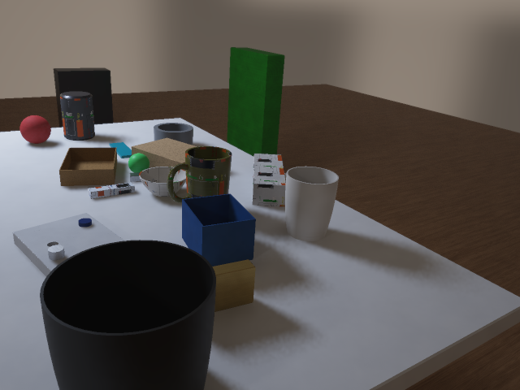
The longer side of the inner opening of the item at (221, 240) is 3.6 inches.
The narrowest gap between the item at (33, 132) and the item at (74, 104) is 1.4 inches.
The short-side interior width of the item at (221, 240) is 2.9 inches.
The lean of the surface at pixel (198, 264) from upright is 0 deg.
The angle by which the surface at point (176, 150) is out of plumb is 90 deg.
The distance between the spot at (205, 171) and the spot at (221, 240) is 6.4 inches.
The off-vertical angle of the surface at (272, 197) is 0 deg.
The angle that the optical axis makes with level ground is 22 deg.
